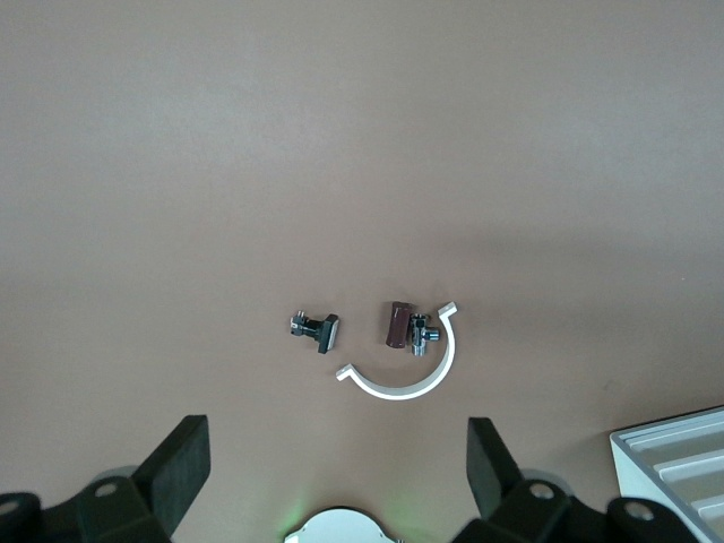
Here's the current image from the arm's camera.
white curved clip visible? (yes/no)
yes
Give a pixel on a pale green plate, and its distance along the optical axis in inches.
no pale green plate in view
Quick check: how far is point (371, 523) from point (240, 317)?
15.4 inches
